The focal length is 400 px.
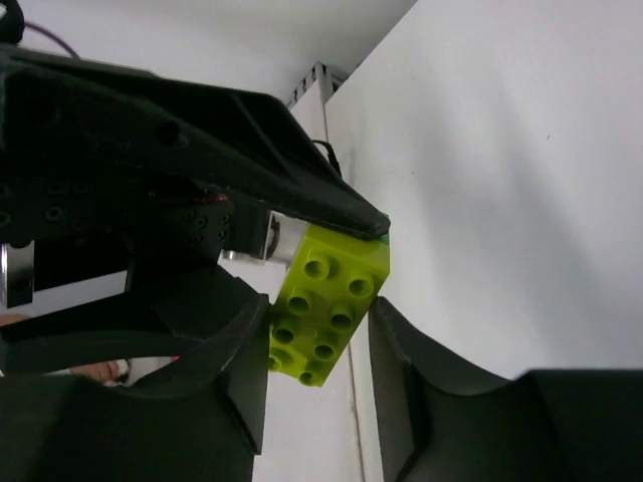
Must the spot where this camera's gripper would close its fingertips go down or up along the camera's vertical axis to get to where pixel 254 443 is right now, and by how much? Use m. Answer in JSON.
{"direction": "down", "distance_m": 0.027}

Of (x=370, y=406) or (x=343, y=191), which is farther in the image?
(x=370, y=406)

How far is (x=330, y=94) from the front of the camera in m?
0.667

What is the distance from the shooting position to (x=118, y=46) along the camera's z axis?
2.100 ft

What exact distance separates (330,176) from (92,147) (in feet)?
0.273

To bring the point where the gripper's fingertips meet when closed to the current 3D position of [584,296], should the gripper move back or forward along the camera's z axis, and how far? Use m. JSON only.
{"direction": "forward", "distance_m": 0.134}

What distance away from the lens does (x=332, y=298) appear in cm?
13.6

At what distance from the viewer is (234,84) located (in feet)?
2.399

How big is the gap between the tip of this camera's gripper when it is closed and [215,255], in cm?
8.6

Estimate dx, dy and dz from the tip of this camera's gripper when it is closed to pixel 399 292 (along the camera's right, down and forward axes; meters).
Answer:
(0.080, 0.030, 0.285)

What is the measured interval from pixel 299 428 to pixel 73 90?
0.508 m

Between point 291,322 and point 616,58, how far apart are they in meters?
0.327

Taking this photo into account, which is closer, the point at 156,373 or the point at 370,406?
the point at 156,373

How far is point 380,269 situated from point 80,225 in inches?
4.31

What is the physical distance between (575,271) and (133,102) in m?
0.305

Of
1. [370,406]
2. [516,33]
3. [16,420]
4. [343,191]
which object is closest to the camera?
[16,420]

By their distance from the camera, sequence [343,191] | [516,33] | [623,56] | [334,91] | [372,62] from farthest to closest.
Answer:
[334,91]
[372,62]
[516,33]
[623,56]
[343,191]

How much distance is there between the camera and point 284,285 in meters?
0.137

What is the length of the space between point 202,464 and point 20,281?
0.416ft

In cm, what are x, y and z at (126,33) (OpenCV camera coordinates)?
(-32.1, -33.6, 61.9)

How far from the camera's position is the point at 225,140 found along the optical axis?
15.2cm

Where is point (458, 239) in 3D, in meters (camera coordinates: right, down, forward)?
(0.126, -0.006, 0.384)

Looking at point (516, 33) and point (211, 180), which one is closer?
point (211, 180)

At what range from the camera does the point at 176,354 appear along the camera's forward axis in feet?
0.546

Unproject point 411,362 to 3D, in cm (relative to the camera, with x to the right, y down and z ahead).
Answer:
(1.7, 2.4, 8.3)

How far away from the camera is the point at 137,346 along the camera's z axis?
160 mm

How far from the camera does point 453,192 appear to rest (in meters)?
0.400
